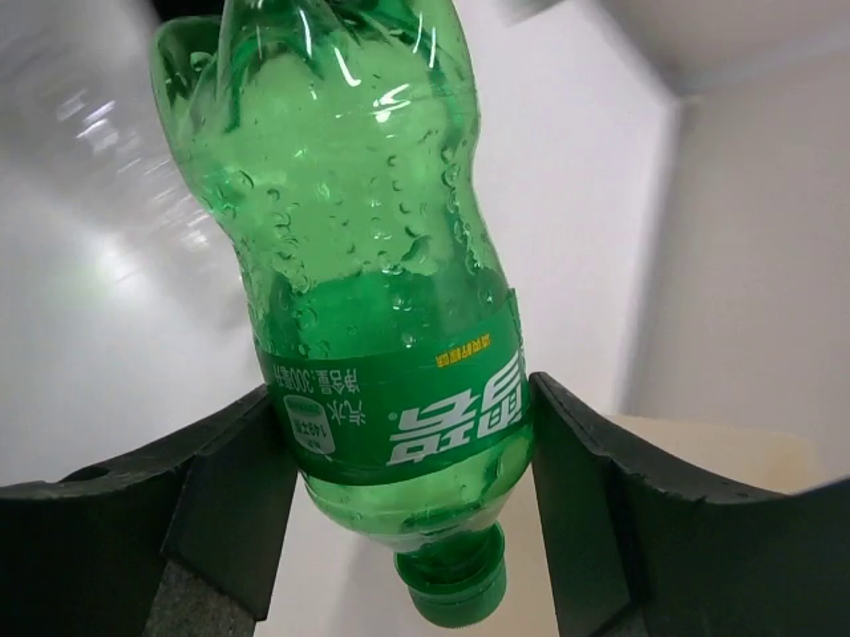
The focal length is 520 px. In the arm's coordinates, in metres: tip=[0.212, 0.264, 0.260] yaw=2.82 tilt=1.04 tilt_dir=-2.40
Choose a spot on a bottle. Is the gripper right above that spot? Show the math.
Bottle: pixel (320, 118)
Spot straight below the gripper: (188, 339)
Error right in the picture ~ -0.047 m (measured in the arm's xy plane; from this camera angle, the point appears right of the landing spot)
Error up in the picture ~ 0.054 m
Picture right, in the arm's axes = (cos(yaw), sin(yaw)) = (cos(2.82), sin(2.82)) = (-0.949, 0.316)
Picture up, in the arm's axes = (-sin(yaw), cos(yaw)) = (-0.316, -0.949)
Move = error right * picture right + error up * picture up = -0.047 * (-0.949, 0.316) + 0.054 * (-0.316, -0.949) = (0.028, -0.066) m
Target = tip + move = (0.212, 0.264) + (0.028, -0.066) = (0.240, 0.198) m
Length of the move = sqrt(0.028**2 + (-0.066)**2) = 0.072 m
Lined up (within 0.02 m)? 0.072 >= 0.02, so no
